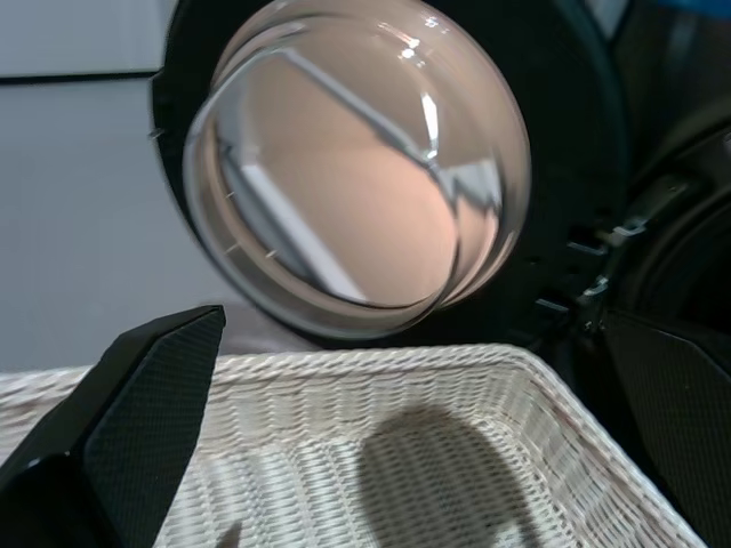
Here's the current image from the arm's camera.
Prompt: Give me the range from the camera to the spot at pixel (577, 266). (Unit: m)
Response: 0.365 m

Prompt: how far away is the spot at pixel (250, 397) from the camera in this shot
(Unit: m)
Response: 0.290 m

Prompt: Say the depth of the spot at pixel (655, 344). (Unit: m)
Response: 0.089 m

